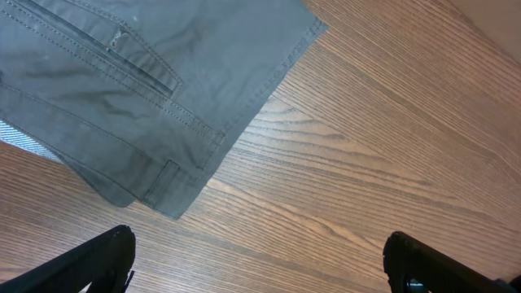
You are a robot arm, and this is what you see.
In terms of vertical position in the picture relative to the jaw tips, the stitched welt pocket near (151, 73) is further up.
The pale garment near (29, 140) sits 261 mm from the gripper's fingertips.
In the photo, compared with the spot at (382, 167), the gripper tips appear lower.
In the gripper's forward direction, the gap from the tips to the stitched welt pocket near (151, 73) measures 163 mm.
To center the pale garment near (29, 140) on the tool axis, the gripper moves 213 mm to the left and 28 mm down.
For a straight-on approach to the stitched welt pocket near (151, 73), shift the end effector 96 mm to the left and 29 mm up.
